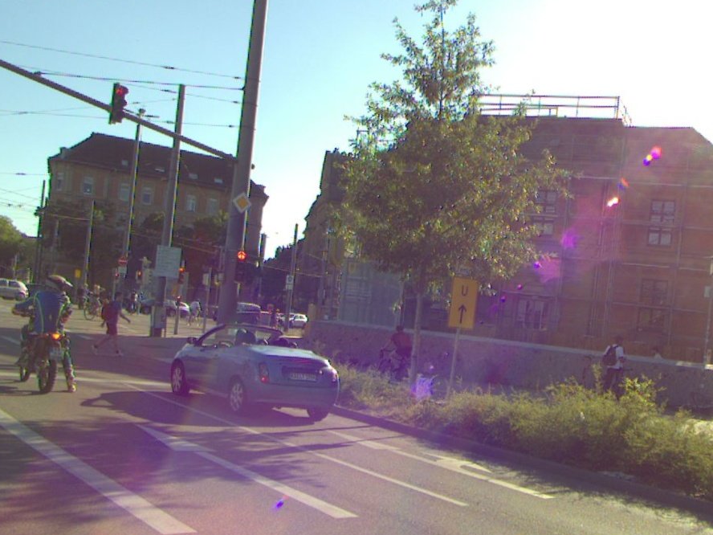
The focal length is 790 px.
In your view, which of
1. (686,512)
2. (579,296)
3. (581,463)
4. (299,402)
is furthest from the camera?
(579,296)

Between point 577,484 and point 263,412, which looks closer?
point 577,484

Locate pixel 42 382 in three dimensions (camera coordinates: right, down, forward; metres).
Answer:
(-4.76, 1.73, 12.80)

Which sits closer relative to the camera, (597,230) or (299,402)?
(299,402)

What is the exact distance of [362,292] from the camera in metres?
37.1

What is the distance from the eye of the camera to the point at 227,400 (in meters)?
13.1

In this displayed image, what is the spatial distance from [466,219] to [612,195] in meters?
29.1

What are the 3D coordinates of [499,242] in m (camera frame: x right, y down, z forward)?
(2.68, -0.46, 14.70)

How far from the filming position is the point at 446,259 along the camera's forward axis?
13596mm

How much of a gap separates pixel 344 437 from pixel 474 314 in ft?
12.2

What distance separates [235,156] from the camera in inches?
853

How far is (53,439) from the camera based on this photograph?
8695mm

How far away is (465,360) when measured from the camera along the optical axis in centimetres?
2548

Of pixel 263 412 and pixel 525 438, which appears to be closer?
pixel 525 438

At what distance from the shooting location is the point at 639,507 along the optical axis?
8.52m

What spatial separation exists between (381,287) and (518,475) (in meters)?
26.8

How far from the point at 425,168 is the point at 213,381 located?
5.36m

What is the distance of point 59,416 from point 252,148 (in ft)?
40.2

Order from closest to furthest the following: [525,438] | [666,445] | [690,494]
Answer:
[690,494] < [666,445] < [525,438]

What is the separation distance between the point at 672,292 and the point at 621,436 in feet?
104

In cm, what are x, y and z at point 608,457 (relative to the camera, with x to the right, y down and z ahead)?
(339, 246, 1020)

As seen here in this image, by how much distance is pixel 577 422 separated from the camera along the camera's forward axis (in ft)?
35.8

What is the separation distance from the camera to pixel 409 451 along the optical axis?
1098 centimetres
